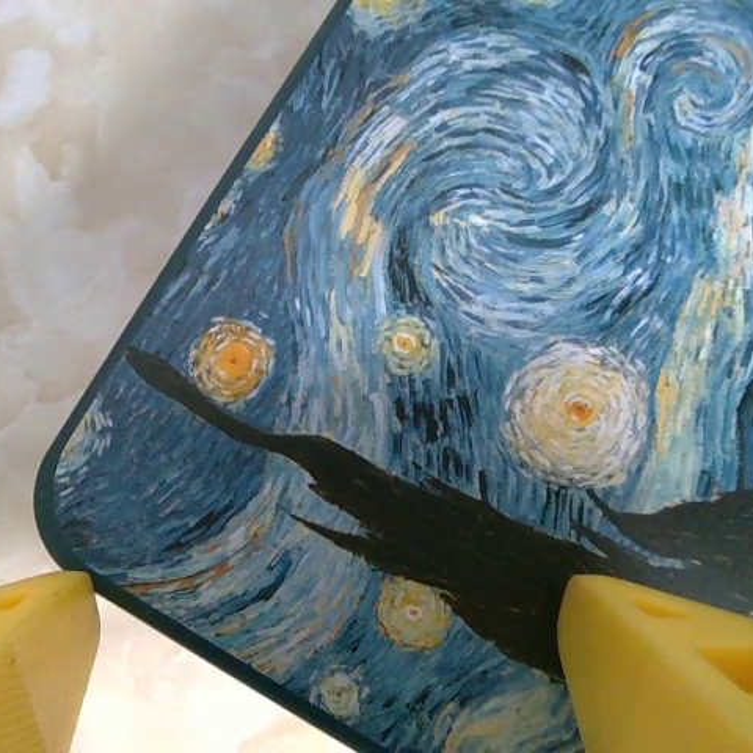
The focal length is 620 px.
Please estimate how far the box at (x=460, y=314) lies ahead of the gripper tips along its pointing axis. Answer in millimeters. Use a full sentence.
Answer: Looking down the gripper's axis, the fingertips are behind the box at (x=460, y=314) by 32 mm.
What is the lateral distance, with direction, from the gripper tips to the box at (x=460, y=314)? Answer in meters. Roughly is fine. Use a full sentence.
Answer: Taken left-right from the claw, the box at (x=460, y=314) is located 0.02 m to the right.
